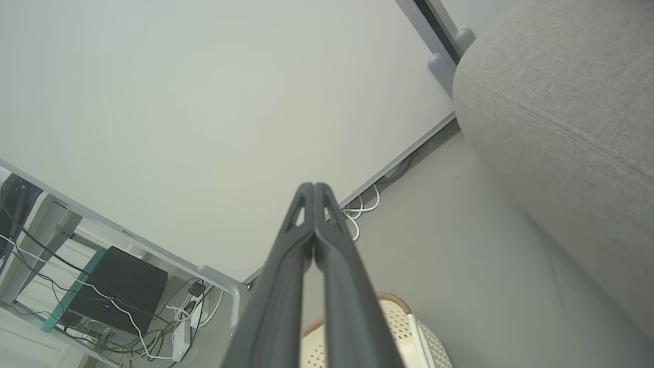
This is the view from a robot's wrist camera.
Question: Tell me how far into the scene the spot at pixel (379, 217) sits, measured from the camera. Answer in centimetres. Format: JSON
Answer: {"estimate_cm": 80.3}

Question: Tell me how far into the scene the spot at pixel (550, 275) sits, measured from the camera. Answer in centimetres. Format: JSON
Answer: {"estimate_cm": 44.5}

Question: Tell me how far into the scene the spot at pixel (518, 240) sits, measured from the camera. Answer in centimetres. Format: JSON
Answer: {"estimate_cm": 51.1}

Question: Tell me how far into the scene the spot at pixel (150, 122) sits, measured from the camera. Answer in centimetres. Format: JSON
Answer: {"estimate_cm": 63.8}

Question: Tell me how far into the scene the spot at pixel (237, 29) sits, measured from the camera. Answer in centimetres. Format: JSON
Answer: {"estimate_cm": 55.4}

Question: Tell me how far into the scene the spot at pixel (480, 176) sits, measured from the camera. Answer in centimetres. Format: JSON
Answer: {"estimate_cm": 64.7}

